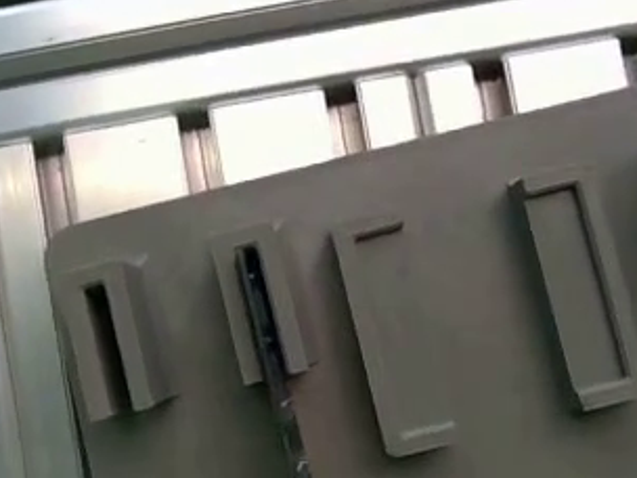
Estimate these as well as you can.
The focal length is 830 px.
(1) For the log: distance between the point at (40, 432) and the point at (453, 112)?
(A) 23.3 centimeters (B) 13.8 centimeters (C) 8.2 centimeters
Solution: B
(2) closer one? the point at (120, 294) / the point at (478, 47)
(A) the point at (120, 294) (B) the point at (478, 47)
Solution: A
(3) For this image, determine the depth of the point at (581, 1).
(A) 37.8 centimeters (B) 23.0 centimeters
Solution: B
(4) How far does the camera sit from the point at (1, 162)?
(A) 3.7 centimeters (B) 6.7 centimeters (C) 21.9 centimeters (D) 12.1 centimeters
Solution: C
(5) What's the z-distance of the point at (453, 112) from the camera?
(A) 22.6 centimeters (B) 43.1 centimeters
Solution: A
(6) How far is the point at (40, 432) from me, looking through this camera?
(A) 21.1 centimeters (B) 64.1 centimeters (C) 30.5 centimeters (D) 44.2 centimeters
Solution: A
